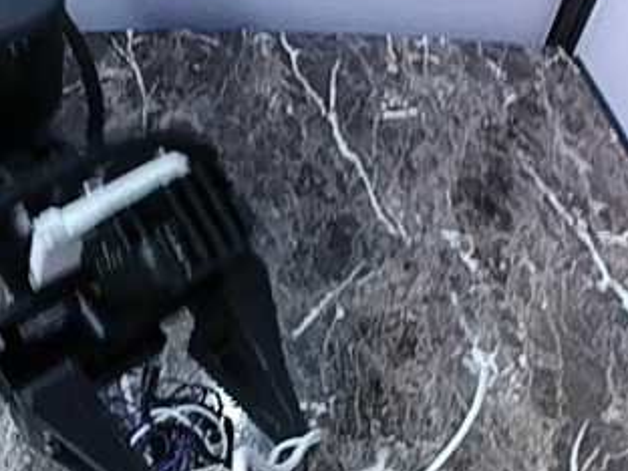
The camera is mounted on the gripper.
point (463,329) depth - 0.514 metres
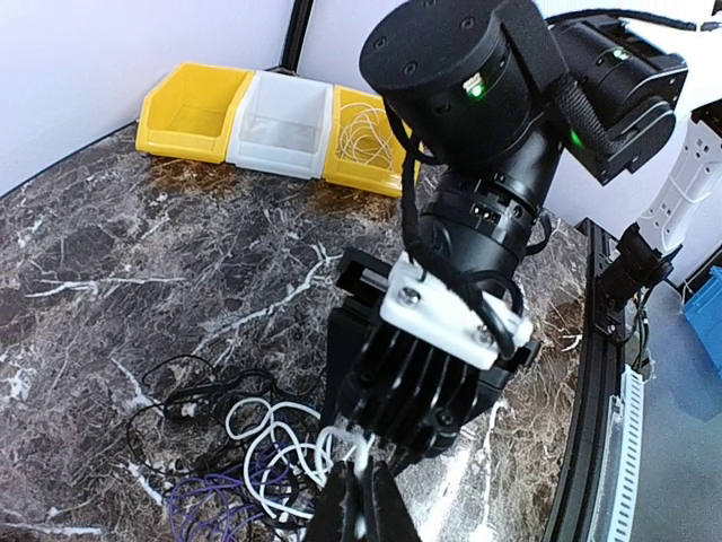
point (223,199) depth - 0.436 metres
